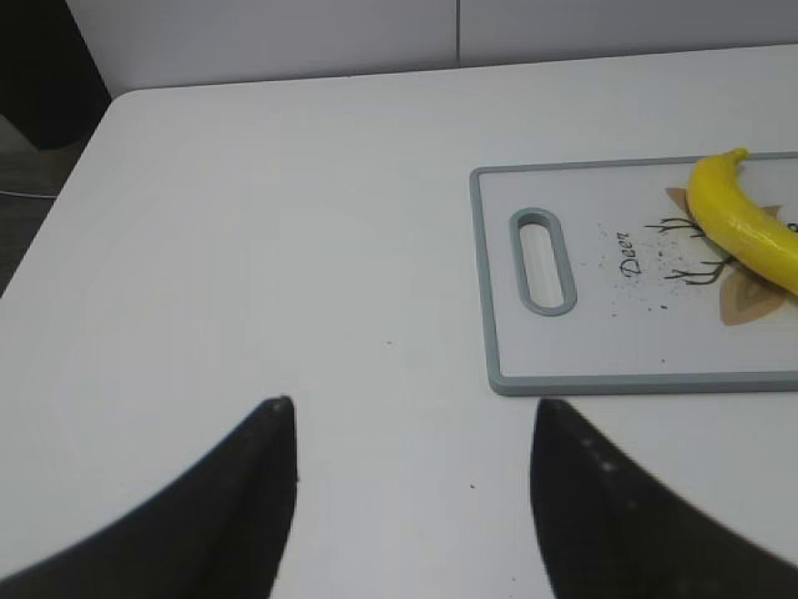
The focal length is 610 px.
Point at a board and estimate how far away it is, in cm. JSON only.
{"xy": [655, 312], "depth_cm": 42.2}
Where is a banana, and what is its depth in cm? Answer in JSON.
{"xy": [732, 221], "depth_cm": 43.4}
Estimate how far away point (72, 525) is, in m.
0.35
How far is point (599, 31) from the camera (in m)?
0.66
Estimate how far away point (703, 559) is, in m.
0.07
